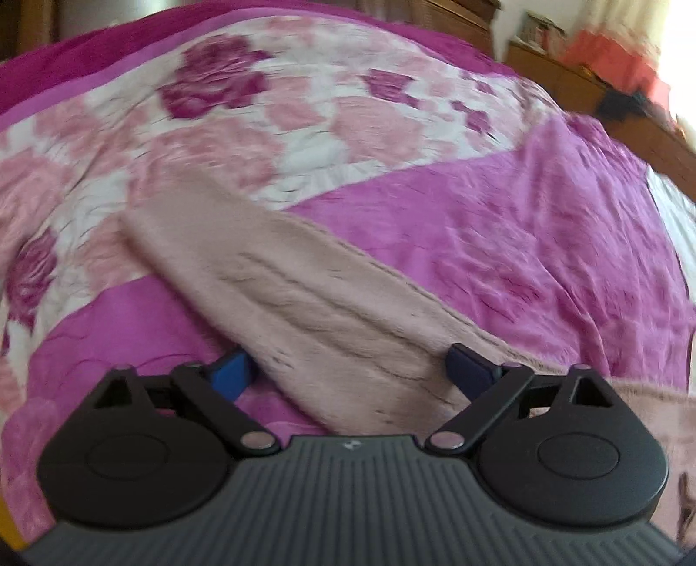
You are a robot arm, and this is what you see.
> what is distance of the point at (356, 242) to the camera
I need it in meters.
Looks like 0.21 meters.
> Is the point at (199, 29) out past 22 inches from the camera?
Nope
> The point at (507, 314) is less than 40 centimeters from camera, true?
Yep
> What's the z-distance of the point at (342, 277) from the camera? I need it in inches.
Looks like 7 inches.
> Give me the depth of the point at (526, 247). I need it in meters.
Roughly 0.26 meters.
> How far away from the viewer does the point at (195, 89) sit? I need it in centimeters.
Close to 25 centimeters.
